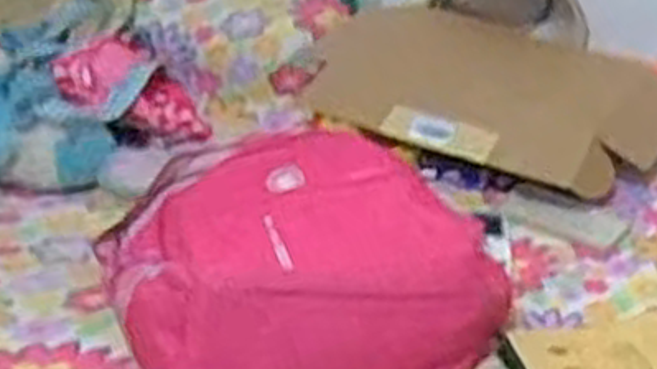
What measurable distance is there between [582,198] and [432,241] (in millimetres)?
331

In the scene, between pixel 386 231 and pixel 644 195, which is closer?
pixel 386 231

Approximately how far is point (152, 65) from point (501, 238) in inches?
21.43

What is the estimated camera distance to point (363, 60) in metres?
1.681

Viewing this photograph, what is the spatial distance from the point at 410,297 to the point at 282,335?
12.6 centimetres

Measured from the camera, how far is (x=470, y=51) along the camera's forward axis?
1710mm

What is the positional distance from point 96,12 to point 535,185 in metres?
0.737

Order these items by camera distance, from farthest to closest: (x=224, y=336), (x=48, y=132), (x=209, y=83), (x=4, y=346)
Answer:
(x=209, y=83) > (x=48, y=132) > (x=4, y=346) > (x=224, y=336)

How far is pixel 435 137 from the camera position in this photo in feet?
4.865

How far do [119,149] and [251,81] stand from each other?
0.880 ft

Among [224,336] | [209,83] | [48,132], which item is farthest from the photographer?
[209,83]

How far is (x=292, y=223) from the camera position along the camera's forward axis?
4.175 feet

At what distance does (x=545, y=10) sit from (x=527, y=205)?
1.493 feet

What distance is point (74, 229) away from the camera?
1.431 m

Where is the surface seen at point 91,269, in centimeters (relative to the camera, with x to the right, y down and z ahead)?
(-25.2, 9.1, 133.6)

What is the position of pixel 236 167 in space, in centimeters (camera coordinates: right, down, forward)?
(-10.5, -2.0, 141.4)

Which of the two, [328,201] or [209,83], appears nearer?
[328,201]

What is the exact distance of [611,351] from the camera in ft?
3.889

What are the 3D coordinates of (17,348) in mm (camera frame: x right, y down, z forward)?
(-294, 157, 1197)

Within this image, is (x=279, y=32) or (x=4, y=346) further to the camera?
(x=279, y=32)

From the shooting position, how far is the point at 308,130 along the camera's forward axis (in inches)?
60.54

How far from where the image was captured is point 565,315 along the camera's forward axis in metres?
1.253

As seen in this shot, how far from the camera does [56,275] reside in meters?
1.325
